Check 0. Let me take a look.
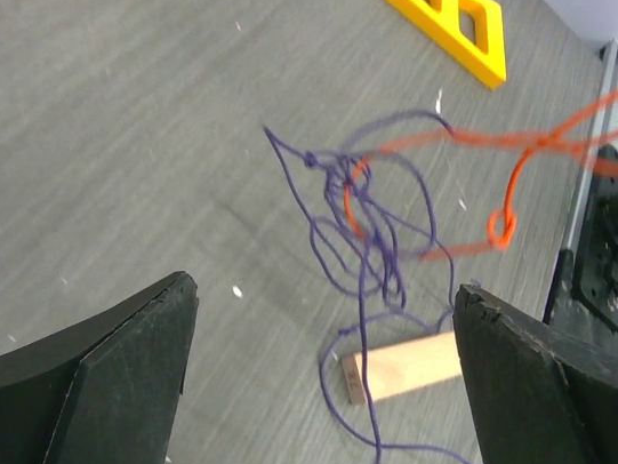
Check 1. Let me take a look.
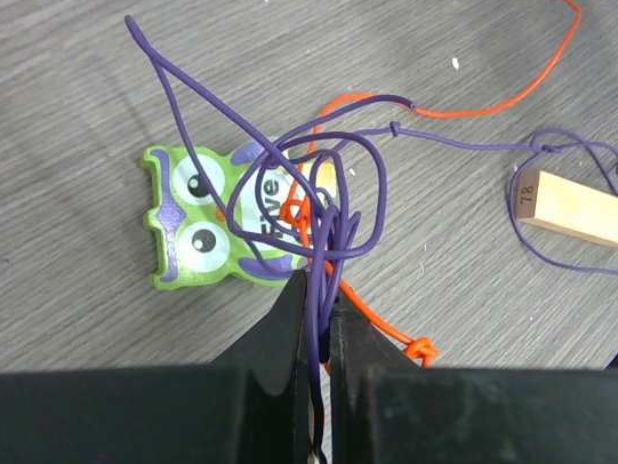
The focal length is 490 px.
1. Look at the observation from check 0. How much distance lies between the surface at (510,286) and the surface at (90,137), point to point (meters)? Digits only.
0.283
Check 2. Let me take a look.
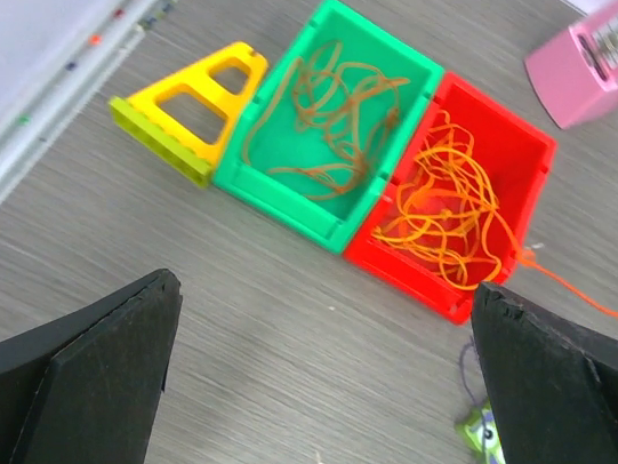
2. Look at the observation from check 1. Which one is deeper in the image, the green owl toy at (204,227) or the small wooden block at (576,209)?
small wooden block
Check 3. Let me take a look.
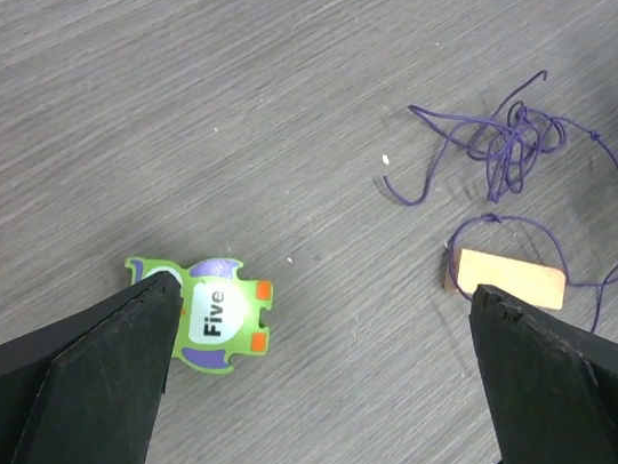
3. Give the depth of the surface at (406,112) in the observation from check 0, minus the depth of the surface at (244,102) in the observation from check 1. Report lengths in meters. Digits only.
0.165
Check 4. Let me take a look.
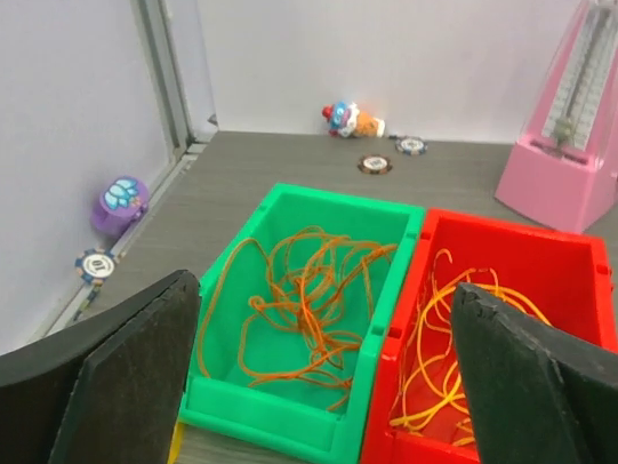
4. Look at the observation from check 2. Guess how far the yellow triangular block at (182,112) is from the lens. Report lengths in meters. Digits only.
0.445
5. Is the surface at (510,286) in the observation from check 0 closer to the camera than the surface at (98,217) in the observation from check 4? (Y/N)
Y.
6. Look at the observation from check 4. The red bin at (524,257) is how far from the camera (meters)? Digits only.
0.337
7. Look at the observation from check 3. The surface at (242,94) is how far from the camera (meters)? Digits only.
0.265
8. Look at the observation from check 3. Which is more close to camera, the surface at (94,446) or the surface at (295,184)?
surface at (94,446)
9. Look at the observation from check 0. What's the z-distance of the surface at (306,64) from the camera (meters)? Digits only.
0.331
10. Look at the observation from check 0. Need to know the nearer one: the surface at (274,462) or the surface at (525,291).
surface at (274,462)
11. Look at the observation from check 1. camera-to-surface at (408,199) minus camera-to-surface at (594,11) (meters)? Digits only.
-0.053
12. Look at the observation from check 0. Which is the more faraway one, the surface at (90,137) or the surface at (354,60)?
surface at (354,60)
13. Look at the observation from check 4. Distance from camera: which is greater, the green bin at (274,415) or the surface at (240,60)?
surface at (240,60)
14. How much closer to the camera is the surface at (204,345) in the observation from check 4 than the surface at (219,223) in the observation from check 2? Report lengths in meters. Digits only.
0.116
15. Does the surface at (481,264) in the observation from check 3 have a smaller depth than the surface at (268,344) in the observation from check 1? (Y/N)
N.
